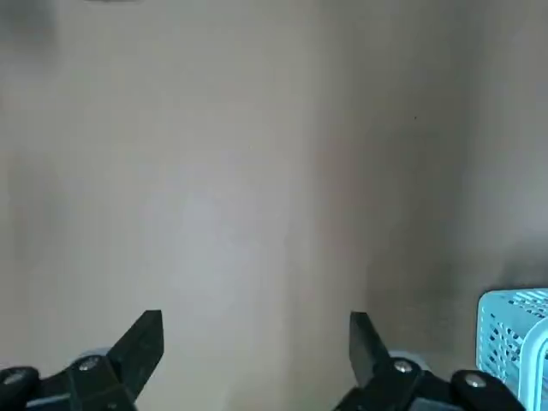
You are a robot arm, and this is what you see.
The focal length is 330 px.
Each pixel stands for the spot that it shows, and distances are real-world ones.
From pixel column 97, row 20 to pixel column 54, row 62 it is 11 cm.
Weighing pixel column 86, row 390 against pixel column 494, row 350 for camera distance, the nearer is pixel column 86, row 390.
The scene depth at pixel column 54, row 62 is 57 cm.
